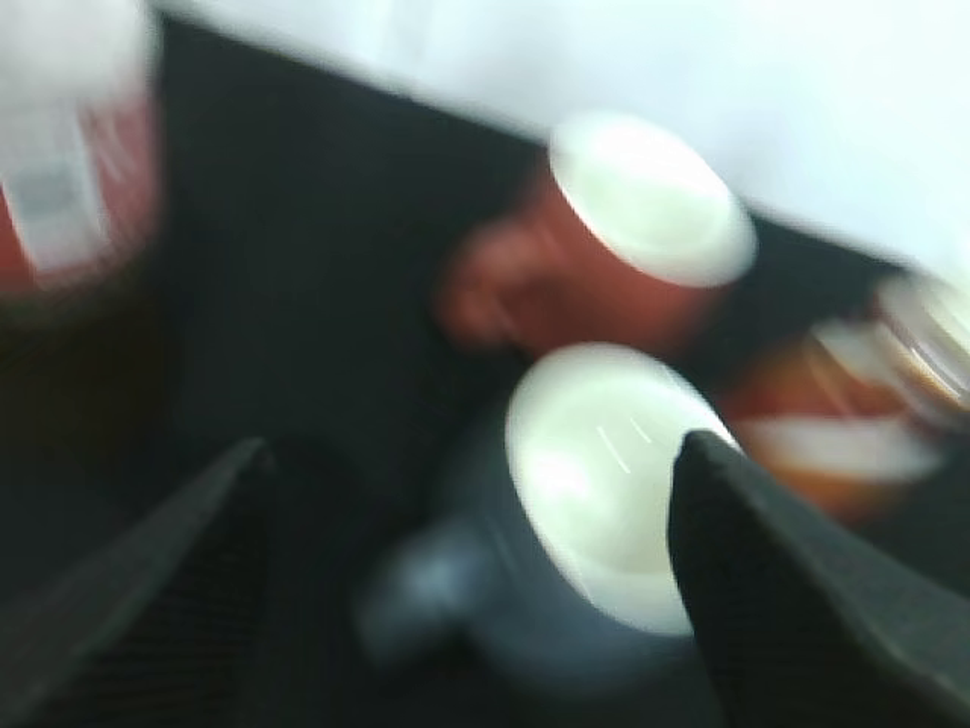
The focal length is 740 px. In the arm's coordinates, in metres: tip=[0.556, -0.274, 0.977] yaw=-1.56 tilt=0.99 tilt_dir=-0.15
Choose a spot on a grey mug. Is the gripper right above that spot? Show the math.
Grey mug: at (590, 516)
Where the gripper would land: (380, 634)
Offset right in the image ~ 0.042 m
Offset up in the image ~ 0.017 m
Image right, in the arm's axes = (cos(yaw), sin(yaw)) = (cos(-1.56), sin(-1.56)) = (0.011, -1.000)
Image up, in the arm's axes = (-sin(yaw), cos(yaw)) = (1.000, 0.011)
Move = offset right * image right + offset up * image up = 0.042 * (0.011, -1.000) + 0.017 * (1.000, 0.011) = (0.017, -0.042) m
Target = tip + move = (0.556, -0.274) + (0.017, -0.042) = (0.573, -0.316) m
Length of the move = sqrt(0.017**2 + (-0.042)**2) = 0.045 m
Lined up (within 0.02 m)? 0.045 >= 0.02, so no
